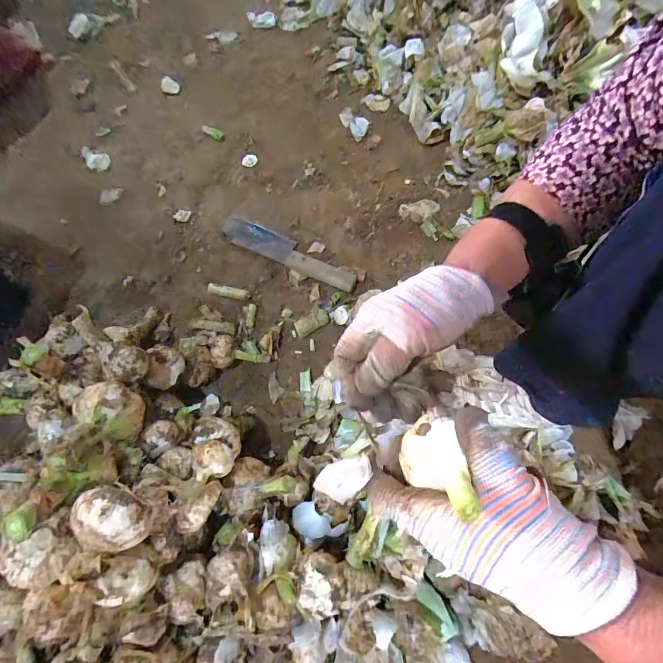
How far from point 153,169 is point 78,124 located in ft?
0.474

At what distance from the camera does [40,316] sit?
0.569 meters

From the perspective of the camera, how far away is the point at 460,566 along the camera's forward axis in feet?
0.744

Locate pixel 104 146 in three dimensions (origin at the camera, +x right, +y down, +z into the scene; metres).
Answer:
(-0.386, -0.314, 0.651)

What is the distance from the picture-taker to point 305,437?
51.4 centimetres

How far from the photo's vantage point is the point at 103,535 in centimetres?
30.4

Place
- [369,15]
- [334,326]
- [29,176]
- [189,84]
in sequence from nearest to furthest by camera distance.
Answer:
[334,326]
[29,176]
[189,84]
[369,15]

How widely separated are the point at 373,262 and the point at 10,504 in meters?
0.550

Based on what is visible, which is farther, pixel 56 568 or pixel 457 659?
pixel 457 659

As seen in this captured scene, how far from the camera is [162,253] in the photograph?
617 millimetres

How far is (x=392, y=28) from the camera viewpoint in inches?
29.88

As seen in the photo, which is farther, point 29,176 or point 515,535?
point 29,176

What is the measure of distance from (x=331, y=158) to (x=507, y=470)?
0.599 meters

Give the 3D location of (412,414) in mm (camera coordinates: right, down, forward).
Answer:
(64, 66, 306)

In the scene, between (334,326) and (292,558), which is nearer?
(292,558)

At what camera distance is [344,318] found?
1.877 ft

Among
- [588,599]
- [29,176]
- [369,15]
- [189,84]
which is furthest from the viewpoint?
[369,15]

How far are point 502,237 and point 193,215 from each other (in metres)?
0.492

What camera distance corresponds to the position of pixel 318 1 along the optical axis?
820mm

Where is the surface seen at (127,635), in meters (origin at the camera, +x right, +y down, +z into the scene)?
(-0.182, 0.271, 0.342)

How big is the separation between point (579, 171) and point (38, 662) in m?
0.626

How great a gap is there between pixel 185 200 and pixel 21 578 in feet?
1.727

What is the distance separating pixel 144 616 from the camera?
351mm
